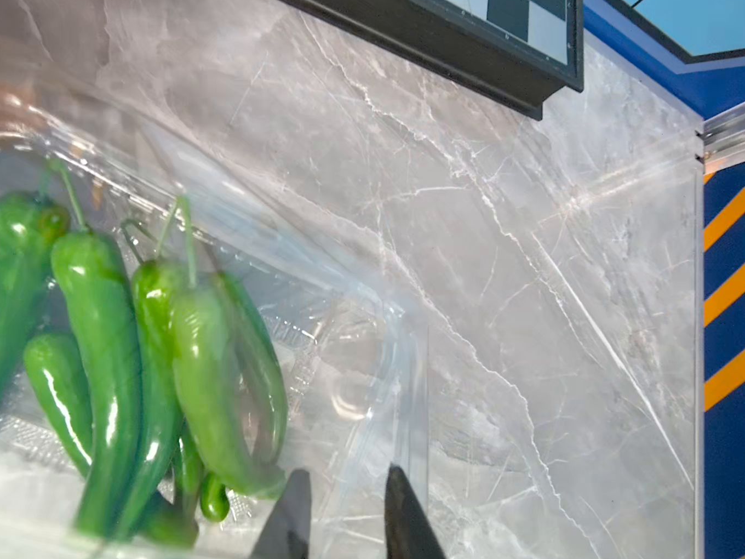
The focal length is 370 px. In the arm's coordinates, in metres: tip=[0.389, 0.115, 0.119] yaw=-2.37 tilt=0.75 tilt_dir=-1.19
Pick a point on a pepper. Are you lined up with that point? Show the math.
Pepper: pixel (26, 220)
Spot straight below the gripper: (280, 424)
Gap right in the picture: about -0.101 m
Gap up in the picture: about 0.075 m
Picture right, in the arm's axes = (cos(yaw), sin(yaw)) = (cos(-2.37), sin(-2.37)) = (-0.717, -0.697)
Picture up, in the arm's axes = (-sin(yaw), cos(yaw)) = (0.697, -0.717)
Move = gap right * picture right + gap up * picture up = -0.101 * (-0.717, -0.697) + 0.075 * (0.697, -0.717) = (0.125, 0.017) m
Goal = tip + move = (0.389, 0.115) + (0.125, 0.017) = (0.514, 0.132) m
Distance to move = sqrt(0.125^2 + 0.017^2) = 0.126 m
Lined up (within 0.02 m)? 0.126 >= 0.02, so no
